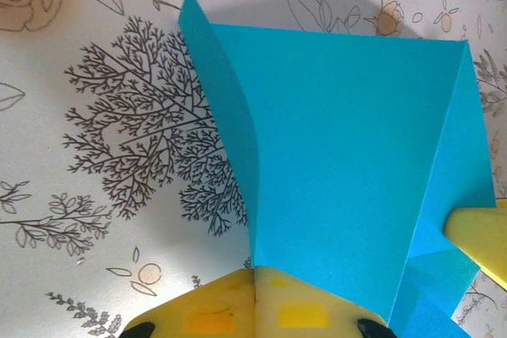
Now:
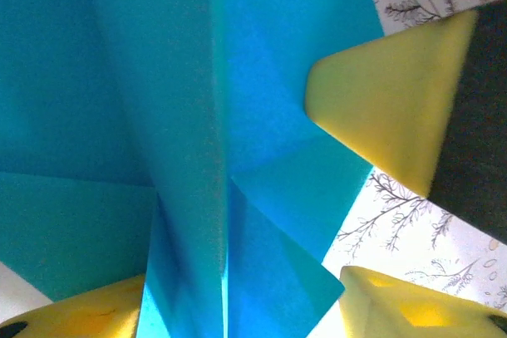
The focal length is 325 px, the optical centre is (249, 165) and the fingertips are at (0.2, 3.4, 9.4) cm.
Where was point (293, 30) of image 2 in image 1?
[447, 188]
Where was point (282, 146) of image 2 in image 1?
[428, 248]
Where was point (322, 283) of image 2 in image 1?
out of view
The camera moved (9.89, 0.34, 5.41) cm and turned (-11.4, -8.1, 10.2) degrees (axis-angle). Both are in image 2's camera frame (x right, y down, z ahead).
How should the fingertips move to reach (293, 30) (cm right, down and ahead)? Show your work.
In image 1: (447, 188)
Lens distortion: small
Without the rotation = (447, 188) rotated by (11.4, 8.1, -10.2) degrees = (516, 78)
Shift in x = 516 - 293 = 223 px
Pixels from centre = 516 - 249 = 267 px
Depth = (focal length × move right - pixels from centre × move ahead) / shift = (325 × 9.89 - 267 × 5.41) / 223 = (3214.25 - 1444.47) / 223 = 1769.78 / 223 = 7.9 cm
Right of the camera = (x - centre x) × depth / focal length = (293 - 249) × 7.9 / 325 = 1.1 cm
Down from the camera = (y - centre y) × depth / focal length = (30 - 165) × 7.9 / 325 = -3.3 cm
Offset = (right, down, depth) - fingertips = (1.1, -3.3, 7.9) - (0.2, 3.4, 9.4) = (0.9, -6.7, -1.5) cm
If I closed now, would that point be between the fingertips? no
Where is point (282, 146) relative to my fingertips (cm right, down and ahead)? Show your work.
In image 1: (428, 248)
Lens distortion: small
Without the rotation = (428, 248) rotated by (11.4, 8.1, -10.2) degrees = (496, 147)
Shift in x = 496 - 282 = 214 px
Pixels from centre = 496 - 249 = 247 px
Depth = (focal length × move right - pixels from centre × move ahead) / shift = (325 × 9.89 - 247 × 5.41) / 214 = (3214.25 - 1336.27) / 214 = 1877.98 / 214 = 8.8 cm
Right of the camera = (x - centre x) × depth / focal length = (282 - 249) × 8.8 / 325 = 0.9 cm
Down from the camera = (y - centre y) × depth / focal length = (146 - 165) × 8.8 / 325 = -0.5 cm
Offset = (right, down, depth) - fingertips = (0.9, -0.5, 8.8) - (0.2, 3.4, 9.4) = (0.7, -3.9, -0.6) cm
If I closed now, would that point be between the fingertips? no
